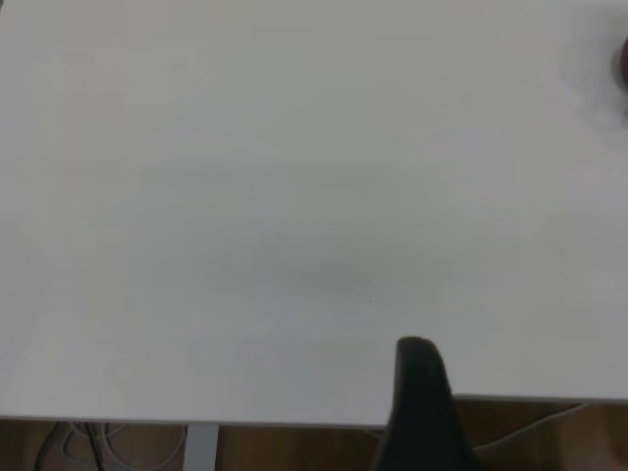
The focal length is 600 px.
estimated depth of the spot at (72, 134) (inches) ... 21.7
lens-to-spot at (155, 248) distance (inches) ... 19.9
est. distance the spot at (185, 411) to the spot at (429, 280) (inches) ... 8.5
front-most of the spot at (577, 17), the spot at (185, 411) ... spot at (185, 411)
estimated depth of the spot at (429, 280) (inches) ... 19.5
